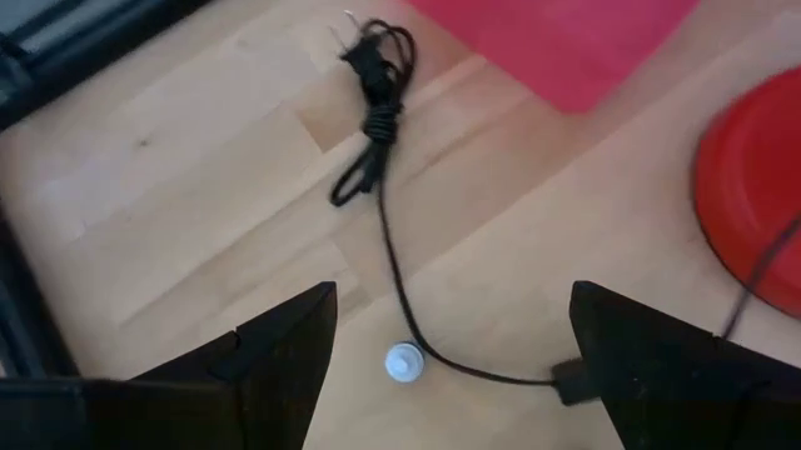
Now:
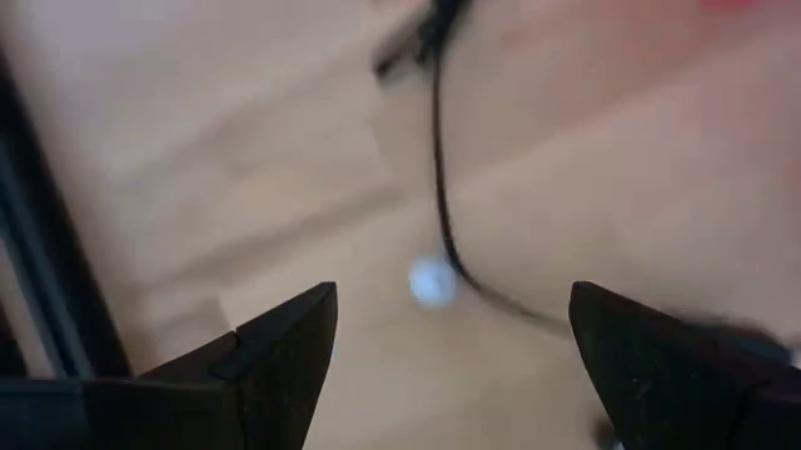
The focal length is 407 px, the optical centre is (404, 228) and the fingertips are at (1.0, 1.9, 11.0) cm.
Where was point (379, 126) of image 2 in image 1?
[341, 241]
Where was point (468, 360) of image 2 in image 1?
[447, 427]
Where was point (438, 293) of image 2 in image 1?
[411, 372]
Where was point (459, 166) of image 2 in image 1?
[411, 264]
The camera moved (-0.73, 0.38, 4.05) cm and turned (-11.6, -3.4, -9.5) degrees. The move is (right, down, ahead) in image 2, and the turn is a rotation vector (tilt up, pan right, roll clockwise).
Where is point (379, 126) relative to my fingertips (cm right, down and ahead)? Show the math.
Same point in image 1: (341, 241)
Lens distortion: small
Corrected for the turn = (341, 241) rotated by (11.6, 3.4, 9.5) degrees = (370, 150)
Parallax in y = 150 − 126 = 24 px
Pixels from centre = 150 − 228 = -78 px
Depth = (focal length × move down − pixels from centre × move ahead) ÷ parallax = (407 × 0.38 − (-78) × 4.05) ÷ 24 = (154.66 − (-315.9)) ÷ 24 = 470.56 ÷ 24 = 19.6 cm
Right of the camera = (x − centre x) × depth ÷ focal length = (379 − 404) × 19.6 ÷ 407 = -1.2 cm
Down from the camera = (y − centre y) × depth ÷ focal length = (126 − 228) × 19.6 ÷ 407 = -4.9 cm
Offset = (right, down, depth) − fingertips = (-1.2, -4.9, 19.6) − (1.0, 1.9, 11.0) = (-2.2, -6.8, 8.6) cm
Between the fingers? no
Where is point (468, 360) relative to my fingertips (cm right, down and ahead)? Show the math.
Same point in image 1: (447, 427)
Lens distortion: small
Corrected for the turn = (447, 427) rotated by (11.6, 3.4, 9.5) degrees = (443, 340)
Parallax in x = 443 − 468 = -25 px
Pixels from centre = 443 − 404 = 39 px
Depth = (focal length × move right − pixels from centre × move ahead) ÷ parallax = (407 × (-0.73) − 39 × 4.05) ÷ (-25) = (-297.11 − 157.95) ÷ (-25) = -455.06 ÷ (-25) = 18.2 cm
Right of the camera = (x − centre x) × depth ÷ focal length = (468 − 404) × 18.2 ÷ 407 = 2.9 cm
Down from the camera = (y − centre y) × depth ÷ focal length = (360 − 228) × 18.2 ÷ 407 = 5.9 cm
Offset = (right, down, depth) − fingertips = (2.9, 5.9, 18.2) − (1.0, 1.9, 11.0) = (1.9, 4.0, 7.2) cm
Between the fingers? no
